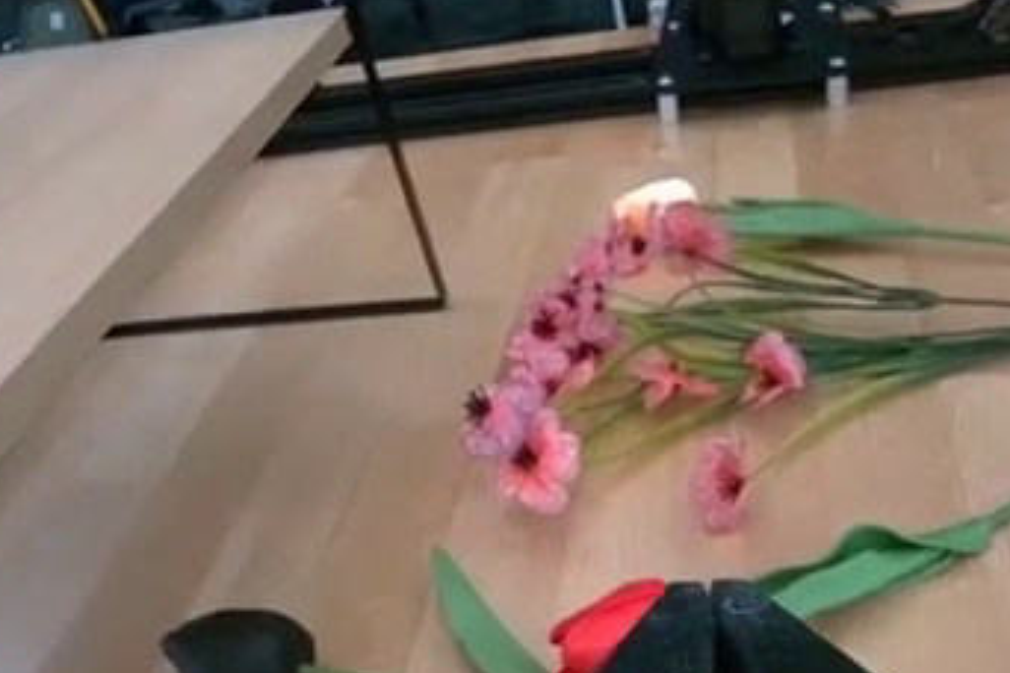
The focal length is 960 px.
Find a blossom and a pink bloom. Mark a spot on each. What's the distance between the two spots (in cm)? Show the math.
Blossom: pixel (722, 479), depth ~ 34.5 cm
Pink bloom: pixel (544, 461), depth ~ 33.9 cm
Offset in the image plane ~ 6.4 cm
Depth offset = 34.5 - 33.9 = 0.6 cm
Distance = sqrt(offset in the image plane**2 + depth offset**2) = sqrt(6.4**2 + 0.6**2) = 6.4 cm
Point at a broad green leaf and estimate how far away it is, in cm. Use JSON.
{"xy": [506, 662], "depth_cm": 30.4}
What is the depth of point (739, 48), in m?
0.598
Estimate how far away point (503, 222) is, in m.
0.546
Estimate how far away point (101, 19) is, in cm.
167.2
